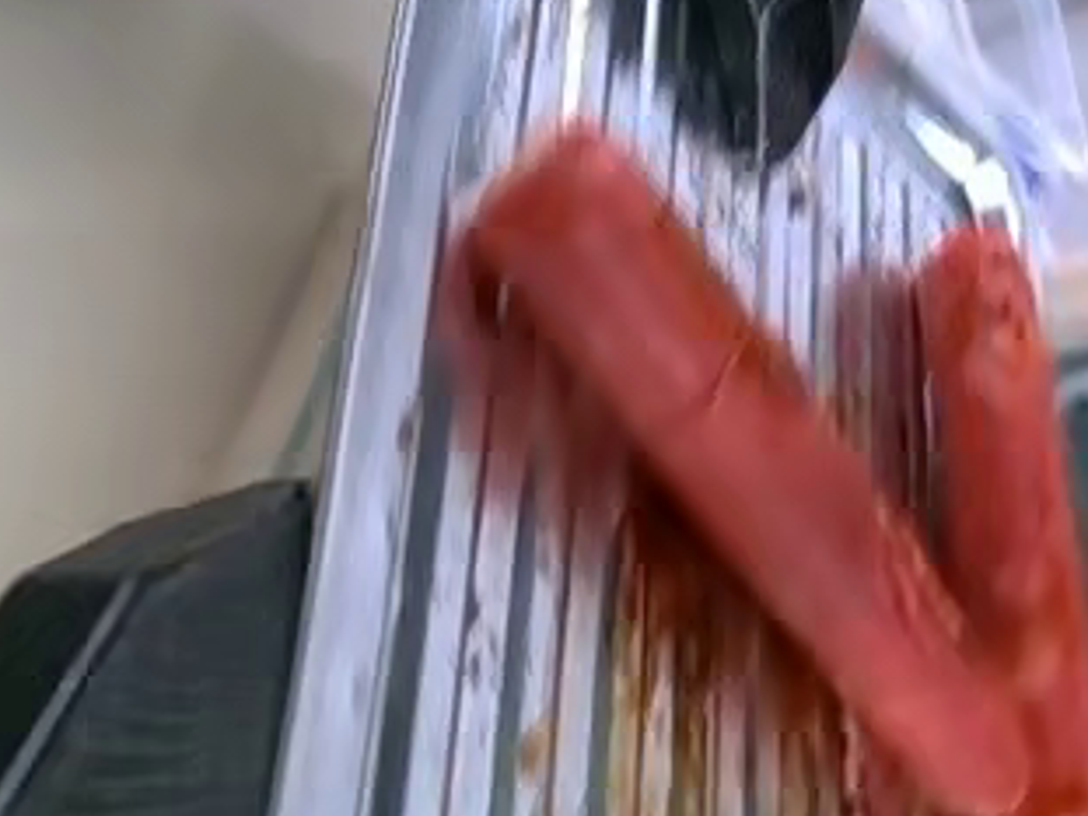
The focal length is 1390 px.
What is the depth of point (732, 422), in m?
0.13
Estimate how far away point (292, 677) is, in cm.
9.0
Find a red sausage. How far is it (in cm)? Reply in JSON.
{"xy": [575, 236], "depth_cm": 11.4}
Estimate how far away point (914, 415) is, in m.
0.20
